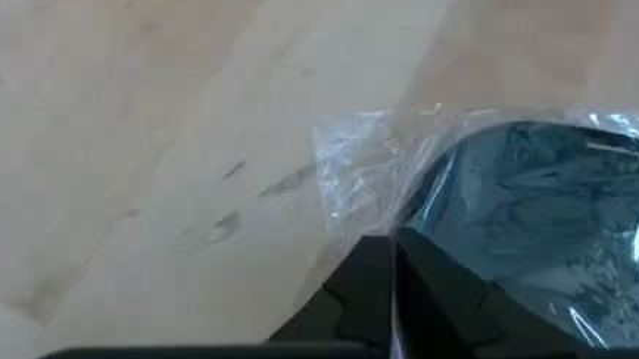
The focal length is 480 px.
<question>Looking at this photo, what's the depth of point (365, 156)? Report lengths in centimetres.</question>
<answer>12.4 cm</answer>
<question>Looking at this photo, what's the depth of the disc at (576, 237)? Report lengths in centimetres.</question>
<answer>12.7 cm</answer>
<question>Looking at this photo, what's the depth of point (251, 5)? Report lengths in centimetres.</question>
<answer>12.9 cm</answer>
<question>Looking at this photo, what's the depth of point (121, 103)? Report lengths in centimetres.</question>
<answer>12.0 cm</answer>
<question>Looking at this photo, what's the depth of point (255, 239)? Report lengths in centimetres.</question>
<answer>11.8 cm</answer>
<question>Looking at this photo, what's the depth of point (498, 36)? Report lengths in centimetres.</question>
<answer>13.7 cm</answer>
